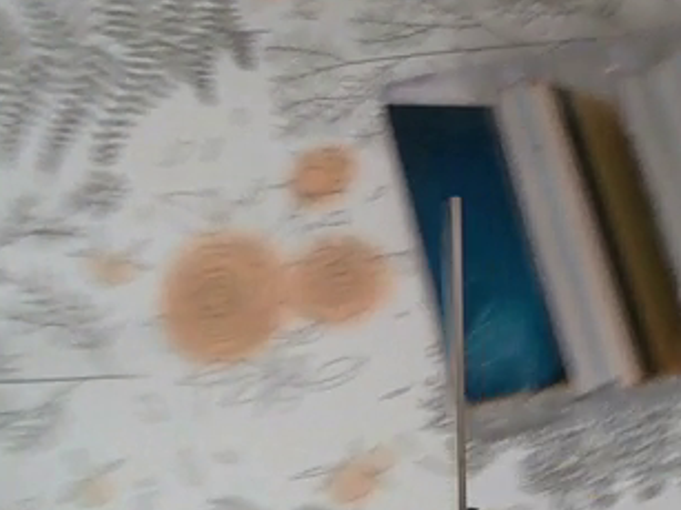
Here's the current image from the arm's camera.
Seen from the camera, pixel (551, 65) lies at a depth of 29.9 cm.
Relative to the camera, pixel (478, 211) sits at a depth of 23.7 cm.
The segment joining pixel (351, 271) and pixel (478, 211) has a length of 7.6 cm.
The estimated distance from pixel (143, 245) to pixel (551, 65) is 16.0 cm.
